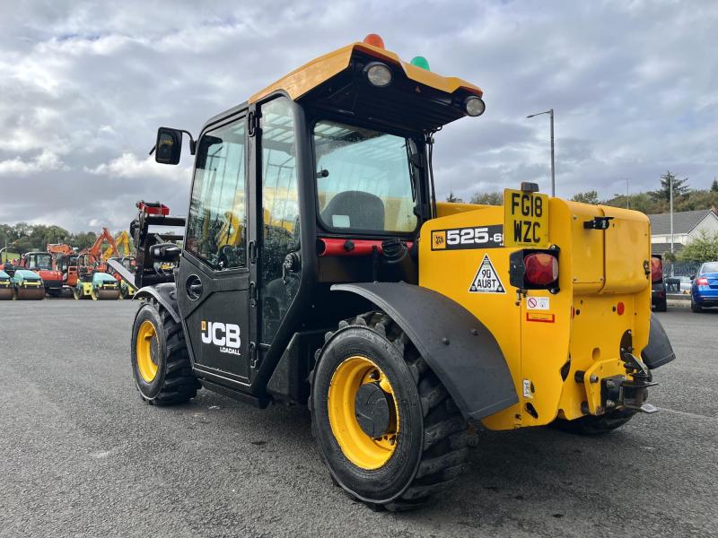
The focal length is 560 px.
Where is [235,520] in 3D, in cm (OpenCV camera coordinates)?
(-63, 128, 284)

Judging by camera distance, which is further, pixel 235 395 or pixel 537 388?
pixel 235 395

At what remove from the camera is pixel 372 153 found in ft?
13.1

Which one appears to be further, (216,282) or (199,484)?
(216,282)

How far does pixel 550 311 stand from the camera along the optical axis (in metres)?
2.81

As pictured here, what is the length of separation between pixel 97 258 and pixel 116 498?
1127 inches

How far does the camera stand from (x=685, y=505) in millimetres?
2967

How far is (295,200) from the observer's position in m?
3.59

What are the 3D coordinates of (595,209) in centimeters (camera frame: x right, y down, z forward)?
(131, -33, 309)

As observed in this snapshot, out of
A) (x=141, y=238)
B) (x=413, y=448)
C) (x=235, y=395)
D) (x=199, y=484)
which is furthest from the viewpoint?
(x=141, y=238)

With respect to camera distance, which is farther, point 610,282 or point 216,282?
point 216,282

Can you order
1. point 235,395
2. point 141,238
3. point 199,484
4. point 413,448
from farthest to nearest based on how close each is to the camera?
point 141,238 > point 235,395 > point 199,484 > point 413,448

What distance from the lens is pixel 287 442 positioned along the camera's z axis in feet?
13.3

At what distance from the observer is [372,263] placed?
12.0 ft

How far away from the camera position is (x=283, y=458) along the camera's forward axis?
3709 mm

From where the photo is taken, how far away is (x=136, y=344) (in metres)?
5.47

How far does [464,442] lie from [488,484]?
2.18 ft

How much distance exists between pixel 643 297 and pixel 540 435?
4.35 ft

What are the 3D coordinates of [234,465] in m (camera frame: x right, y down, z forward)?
(-0.80, 1.27, 3.59)

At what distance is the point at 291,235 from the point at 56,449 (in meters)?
2.29

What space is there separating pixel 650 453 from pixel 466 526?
5.84 ft

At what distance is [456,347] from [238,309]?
1.83 m

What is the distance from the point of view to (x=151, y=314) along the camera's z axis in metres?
5.15
